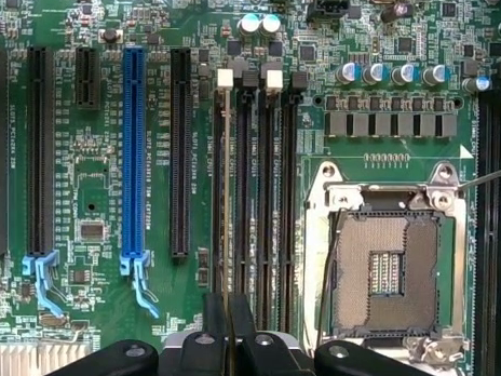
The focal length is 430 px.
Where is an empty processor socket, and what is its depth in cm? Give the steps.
Location: (387, 273)
Edges: (384, 334), (387, 212)
Size in pixels = sqrt((387 - 384)**2 + (334 - 212)**2) = 122 px
Actual size ~ 5.7 cm
Depth = focal length * actual size / size in pixels = 430 * 5.7 / 122 = 20.1 cm
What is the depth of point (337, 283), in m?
0.20
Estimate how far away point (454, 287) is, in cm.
19.8
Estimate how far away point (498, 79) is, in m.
0.20
